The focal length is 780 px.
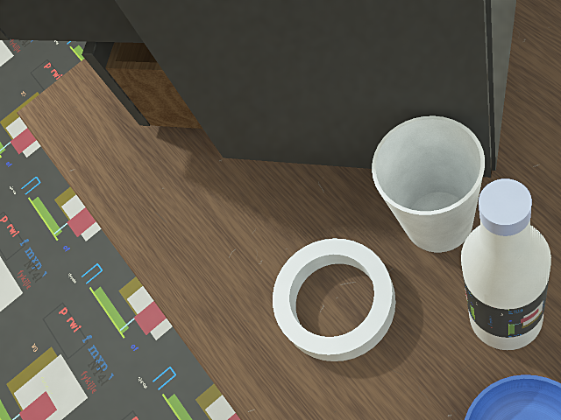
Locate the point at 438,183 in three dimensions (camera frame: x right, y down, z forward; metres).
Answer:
(0.144, -0.024, 0.704)

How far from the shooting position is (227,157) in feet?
2.605

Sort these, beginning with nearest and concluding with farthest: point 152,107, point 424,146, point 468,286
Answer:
1. point 468,286
2. point 424,146
3. point 152,107

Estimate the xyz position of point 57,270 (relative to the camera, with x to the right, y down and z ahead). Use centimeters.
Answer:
(-47.2, 12.9, 164.0)

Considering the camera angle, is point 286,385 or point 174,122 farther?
point 174,122

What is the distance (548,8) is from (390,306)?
1.147 ft

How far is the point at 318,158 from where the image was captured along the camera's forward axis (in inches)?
29.64

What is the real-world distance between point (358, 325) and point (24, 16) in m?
0.394

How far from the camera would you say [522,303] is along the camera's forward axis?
53.6 centimetres

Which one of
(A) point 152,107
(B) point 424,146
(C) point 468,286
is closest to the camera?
(C) point 468,286

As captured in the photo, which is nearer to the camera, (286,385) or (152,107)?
(286,385)

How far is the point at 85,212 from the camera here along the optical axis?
1684 millimetres

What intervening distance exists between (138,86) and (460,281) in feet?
1.158

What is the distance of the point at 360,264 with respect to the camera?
68.9cm

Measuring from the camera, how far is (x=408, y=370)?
660 millimetres

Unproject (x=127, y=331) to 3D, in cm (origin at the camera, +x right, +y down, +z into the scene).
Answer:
(-30.3, 24.1, 153.8)

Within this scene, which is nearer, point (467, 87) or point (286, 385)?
point (467, 87)

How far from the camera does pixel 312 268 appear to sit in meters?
0.712

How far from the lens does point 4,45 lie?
196.0 centimetres

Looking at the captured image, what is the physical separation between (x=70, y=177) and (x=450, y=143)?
41.7 cm

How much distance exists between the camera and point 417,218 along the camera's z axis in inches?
23.80

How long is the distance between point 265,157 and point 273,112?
0.097 metres

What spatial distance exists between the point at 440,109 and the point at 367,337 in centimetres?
19.9
